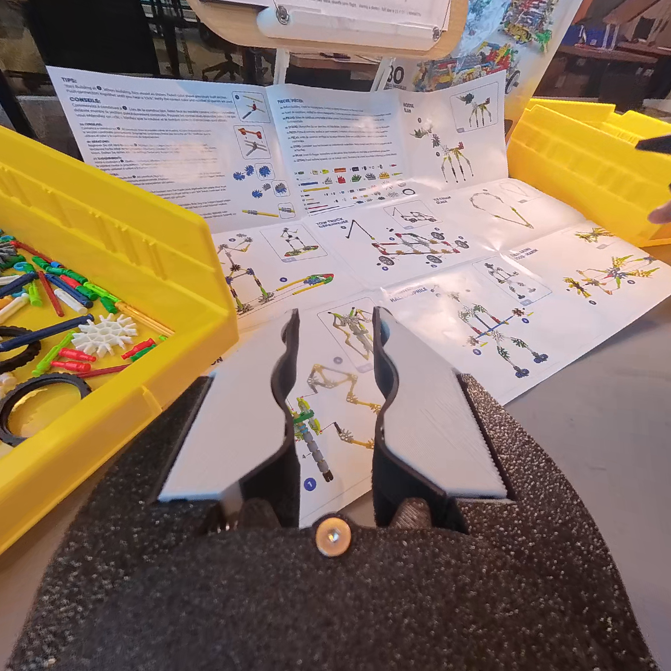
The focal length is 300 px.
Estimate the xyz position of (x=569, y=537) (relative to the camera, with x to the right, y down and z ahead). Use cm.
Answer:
(4.3, 3.7, 5.4)

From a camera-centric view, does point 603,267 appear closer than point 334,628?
No

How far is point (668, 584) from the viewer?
152mm

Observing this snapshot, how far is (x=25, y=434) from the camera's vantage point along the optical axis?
0.563 feet

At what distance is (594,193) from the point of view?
41.8cm

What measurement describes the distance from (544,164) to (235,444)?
61.2 cm

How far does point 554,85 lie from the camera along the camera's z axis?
2.632 m

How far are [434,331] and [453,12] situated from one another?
0.407m

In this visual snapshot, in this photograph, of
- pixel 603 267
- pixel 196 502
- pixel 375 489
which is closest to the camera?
pixel 196 502

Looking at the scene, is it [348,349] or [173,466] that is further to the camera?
[348,349]

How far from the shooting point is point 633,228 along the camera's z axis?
382mm

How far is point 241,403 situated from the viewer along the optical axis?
8.4cm

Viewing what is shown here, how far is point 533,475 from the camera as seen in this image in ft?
0.211

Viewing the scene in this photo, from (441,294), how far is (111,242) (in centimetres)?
26.9

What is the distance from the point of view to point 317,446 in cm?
18.5

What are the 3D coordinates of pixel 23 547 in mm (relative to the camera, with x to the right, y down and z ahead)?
(-143, 98, 140)

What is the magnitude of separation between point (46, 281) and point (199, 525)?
11.42 inches
